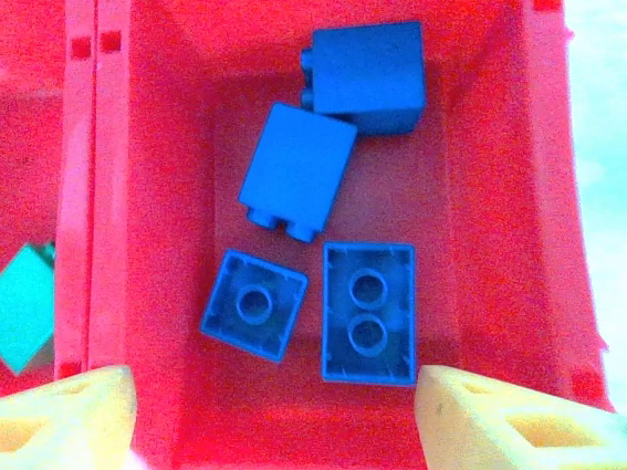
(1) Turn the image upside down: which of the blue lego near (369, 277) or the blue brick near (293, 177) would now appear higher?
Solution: the blue lego
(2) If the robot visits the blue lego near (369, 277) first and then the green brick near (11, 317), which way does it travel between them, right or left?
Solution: left
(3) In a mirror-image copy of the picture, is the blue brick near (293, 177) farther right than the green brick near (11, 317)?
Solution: no
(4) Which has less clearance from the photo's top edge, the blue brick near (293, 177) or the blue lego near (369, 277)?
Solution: the blue brick
